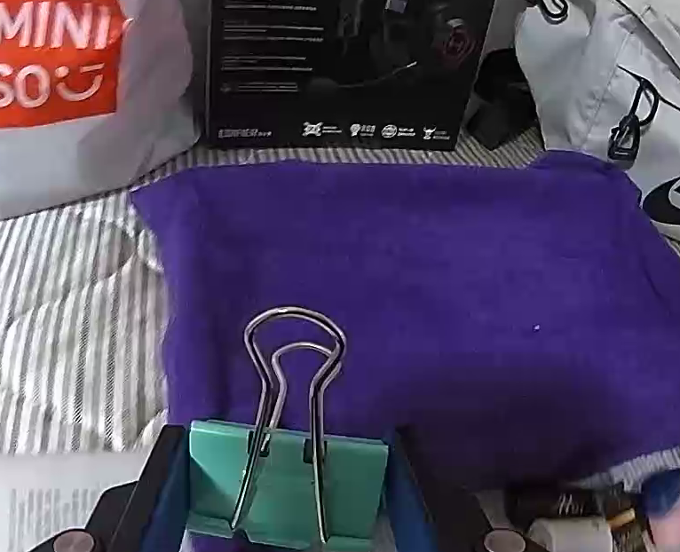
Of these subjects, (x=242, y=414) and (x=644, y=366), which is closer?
(x=242, y=414)

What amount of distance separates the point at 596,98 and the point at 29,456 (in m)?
0.44

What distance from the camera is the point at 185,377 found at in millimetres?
215

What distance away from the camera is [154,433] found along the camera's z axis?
23.3cm

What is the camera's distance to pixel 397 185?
0.35m

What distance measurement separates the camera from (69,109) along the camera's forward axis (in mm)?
269

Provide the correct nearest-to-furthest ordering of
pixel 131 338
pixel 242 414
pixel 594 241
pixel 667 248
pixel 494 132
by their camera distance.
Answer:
pixel 242 414, pixel 131 338, pixel 667 248, pixel 594 241, pixel 494 132

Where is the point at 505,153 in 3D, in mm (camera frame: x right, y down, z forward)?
(153, -113, 477)

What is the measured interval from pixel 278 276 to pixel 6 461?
176 millimetres

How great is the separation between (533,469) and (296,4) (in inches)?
12.42

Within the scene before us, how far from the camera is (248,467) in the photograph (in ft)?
0.34

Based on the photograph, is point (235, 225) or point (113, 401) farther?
point (235, 225)

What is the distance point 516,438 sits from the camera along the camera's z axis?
0.25 meters

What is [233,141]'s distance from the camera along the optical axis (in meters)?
0.40

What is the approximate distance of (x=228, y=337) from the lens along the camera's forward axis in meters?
0.26

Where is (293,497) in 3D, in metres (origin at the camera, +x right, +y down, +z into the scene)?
(-0.009, 0.045, 0.105)

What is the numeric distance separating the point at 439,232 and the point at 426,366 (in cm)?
11.3
